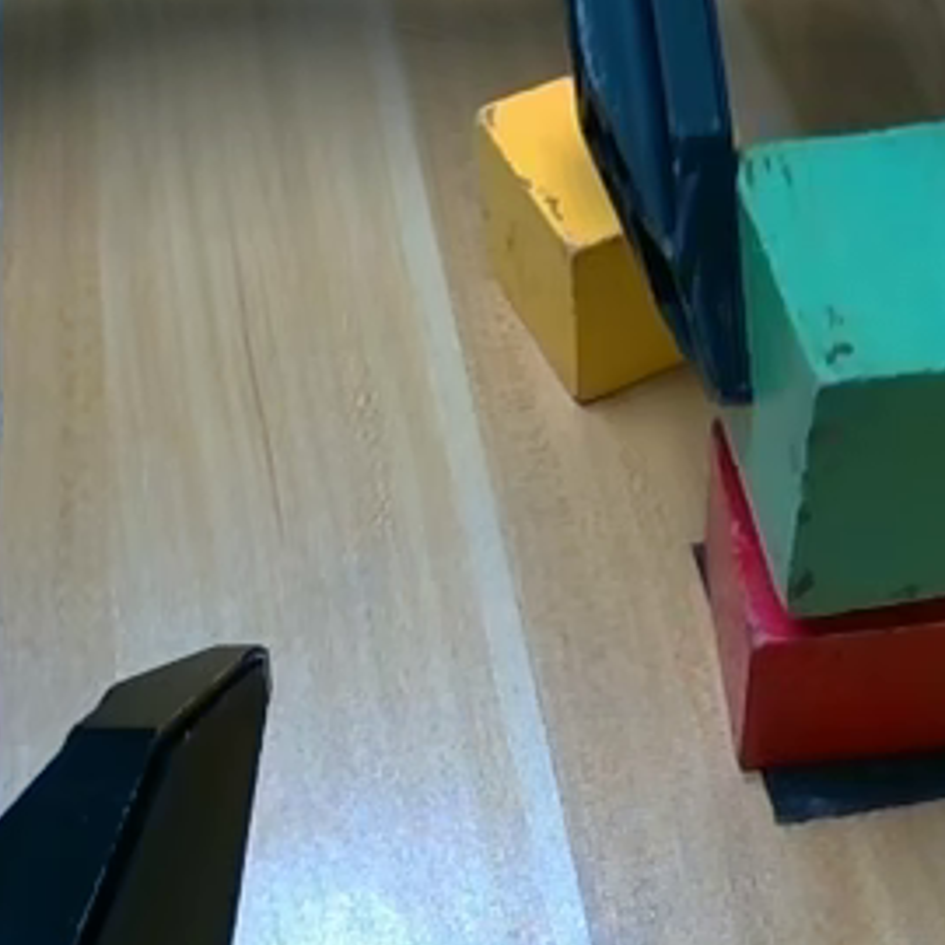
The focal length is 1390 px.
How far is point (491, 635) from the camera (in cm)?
23.3
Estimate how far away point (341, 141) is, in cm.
29.9
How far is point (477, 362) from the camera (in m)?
0.27
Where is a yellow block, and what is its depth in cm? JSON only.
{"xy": [568, 267], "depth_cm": 23.2}
